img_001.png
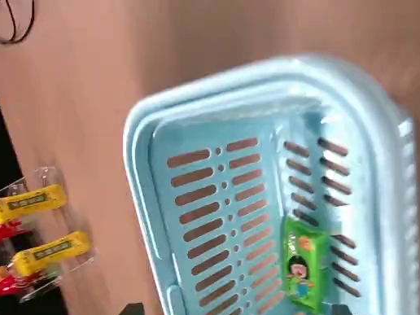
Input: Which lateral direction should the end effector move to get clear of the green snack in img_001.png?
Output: left
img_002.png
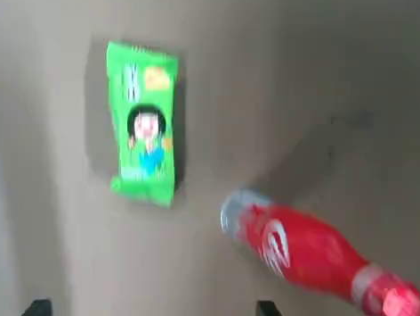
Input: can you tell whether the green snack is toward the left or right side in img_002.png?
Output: left
